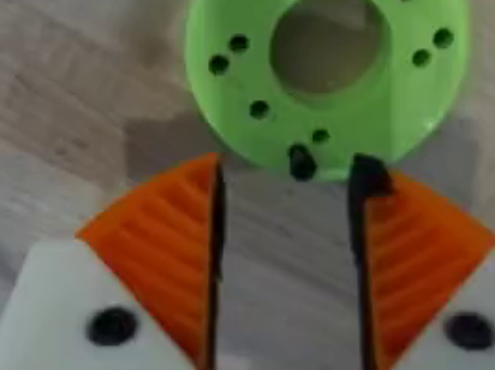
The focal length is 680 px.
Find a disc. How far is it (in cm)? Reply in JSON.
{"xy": [389, 105], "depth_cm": 21.3}
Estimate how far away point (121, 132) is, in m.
0.23
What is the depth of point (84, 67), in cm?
22.1
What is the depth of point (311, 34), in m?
0.22
